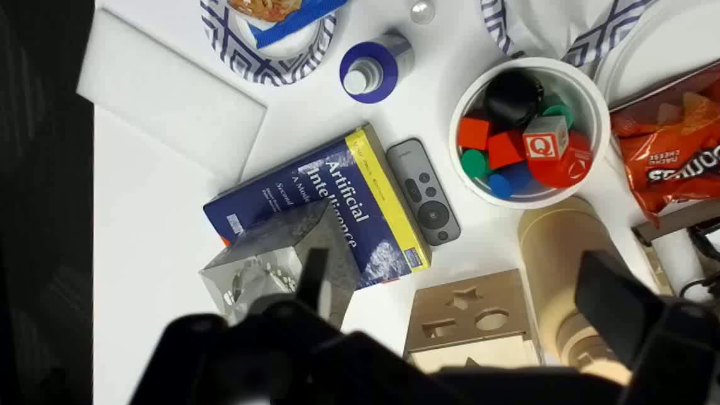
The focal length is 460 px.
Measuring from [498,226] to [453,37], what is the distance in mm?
226

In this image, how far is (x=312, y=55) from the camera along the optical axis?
0.501 metres

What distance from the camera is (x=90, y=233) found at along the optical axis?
5.463ft

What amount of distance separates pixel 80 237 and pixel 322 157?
1509mm

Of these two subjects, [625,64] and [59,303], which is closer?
[625,64]

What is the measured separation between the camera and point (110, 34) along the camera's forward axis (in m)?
0.568

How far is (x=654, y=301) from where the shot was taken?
0.409 feet

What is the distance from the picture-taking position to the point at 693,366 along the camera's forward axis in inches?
3.41

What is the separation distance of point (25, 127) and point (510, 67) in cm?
170.7

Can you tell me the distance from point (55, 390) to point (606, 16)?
2.447 metres

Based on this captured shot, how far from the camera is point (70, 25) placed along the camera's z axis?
4.639 ft

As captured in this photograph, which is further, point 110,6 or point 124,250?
point 124,250

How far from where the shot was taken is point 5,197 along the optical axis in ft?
5.570

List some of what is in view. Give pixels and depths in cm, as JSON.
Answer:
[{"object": "book", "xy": [363, 193], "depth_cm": 53.9}, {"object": "cloth", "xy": [536, 16], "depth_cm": 42.9}]

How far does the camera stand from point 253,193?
570 millimetres

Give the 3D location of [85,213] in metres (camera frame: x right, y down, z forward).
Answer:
(-0.962, 0.039, 1.639)

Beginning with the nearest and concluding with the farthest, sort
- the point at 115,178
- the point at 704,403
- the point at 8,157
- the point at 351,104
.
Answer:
the point at 704,403 < the point at 351,104 < the point at 115,178 < the point at 8,157

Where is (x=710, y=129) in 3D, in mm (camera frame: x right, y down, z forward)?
(327, -68, 429)
